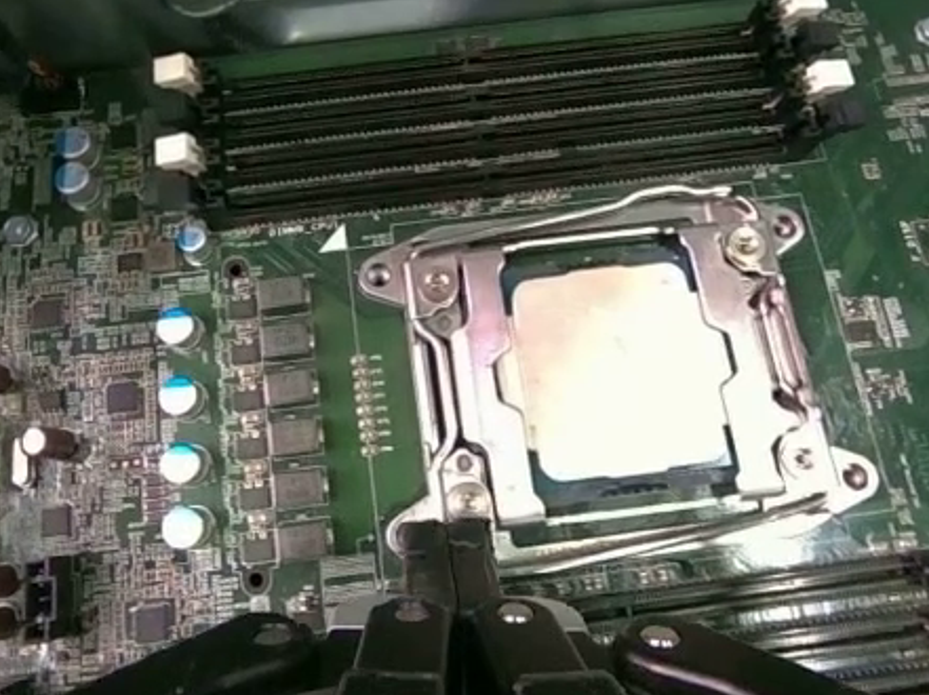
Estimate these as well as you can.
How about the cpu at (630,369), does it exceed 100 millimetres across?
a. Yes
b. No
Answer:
b
